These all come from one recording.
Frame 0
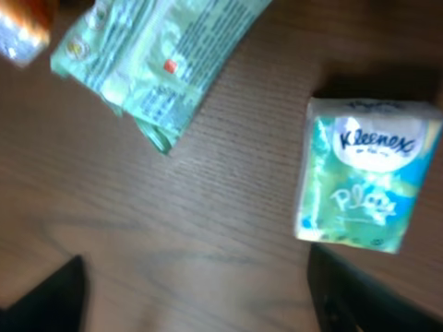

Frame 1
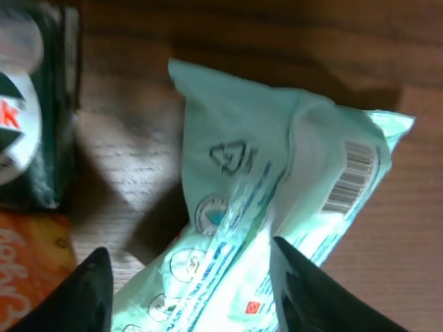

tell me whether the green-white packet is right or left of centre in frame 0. left
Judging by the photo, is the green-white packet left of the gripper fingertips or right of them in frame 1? right
